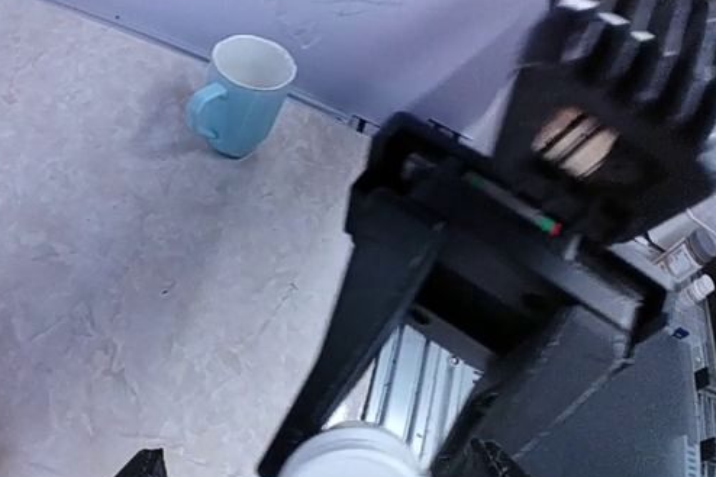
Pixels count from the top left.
Is the pale blue mug near x=241, y=92 slimmer than 5 inches? Answer yes or no.
Answer: yes
which way should the pale blue mug near x=241, y=92 move sideways to be horizontally centered in the image? one word please.
Answer: right
